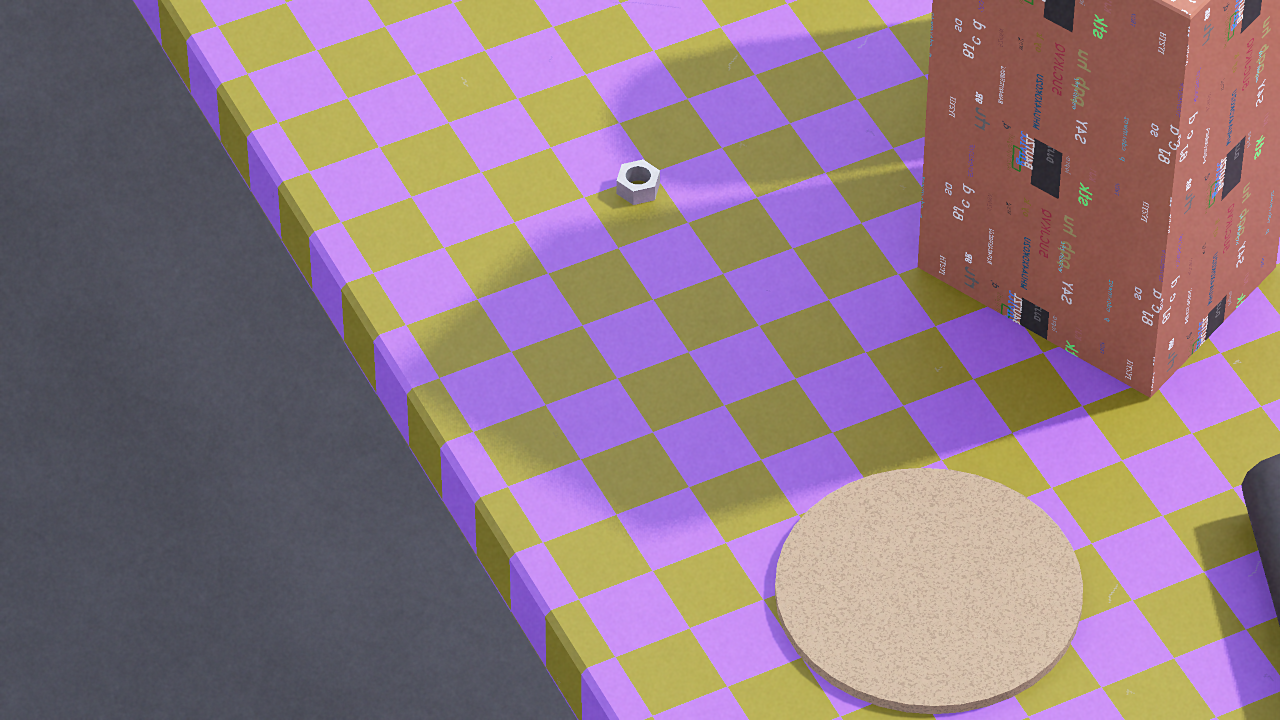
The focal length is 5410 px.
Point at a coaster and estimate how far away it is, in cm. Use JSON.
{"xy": [928, 590], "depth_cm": 166.0}
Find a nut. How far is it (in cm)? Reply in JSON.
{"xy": [636, 174], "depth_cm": 177.9}
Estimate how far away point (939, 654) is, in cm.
164.3
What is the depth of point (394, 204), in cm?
177.4
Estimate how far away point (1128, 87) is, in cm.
162.9
